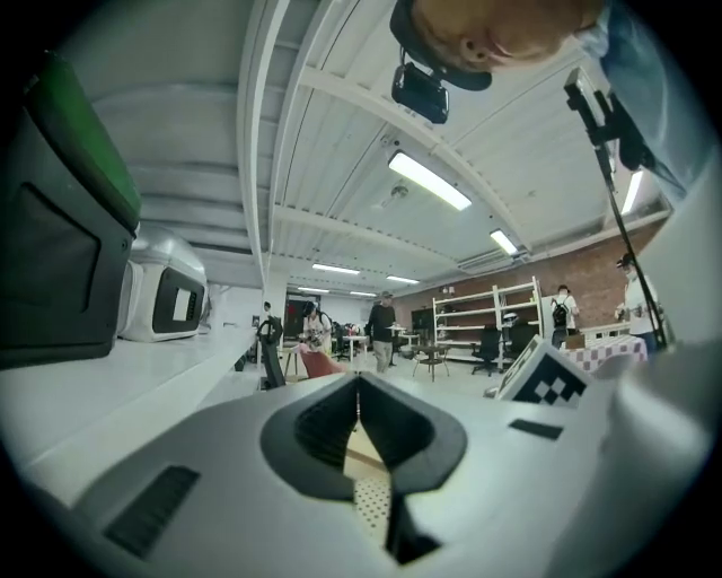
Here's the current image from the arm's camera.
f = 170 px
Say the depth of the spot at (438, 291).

5.049 m or so.

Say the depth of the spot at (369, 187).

2.052 m or so.

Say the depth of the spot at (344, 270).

4.039 m or so.

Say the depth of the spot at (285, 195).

2.130 m or so.

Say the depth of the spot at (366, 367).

4.158 m or so.

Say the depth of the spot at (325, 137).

1.341 m or so.

